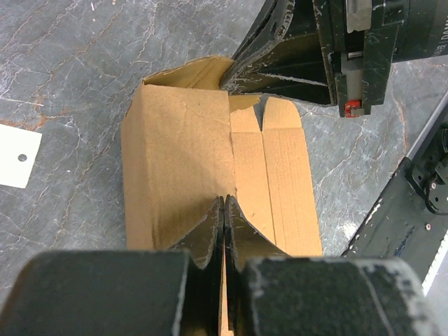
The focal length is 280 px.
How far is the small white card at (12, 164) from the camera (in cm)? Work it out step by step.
Physical span ≈ 4.4 cm
Edge pixels: (8, 186), (21, 130)
Span in the image = √((21 - 8)² + (186 - 130)²) = 57 px
Distance = focal length · physical span / span in the image = 280 · 4.4 / 57 = 21.6 cm
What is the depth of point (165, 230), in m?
0.141
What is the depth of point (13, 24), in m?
0.221
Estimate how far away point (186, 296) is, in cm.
3.7
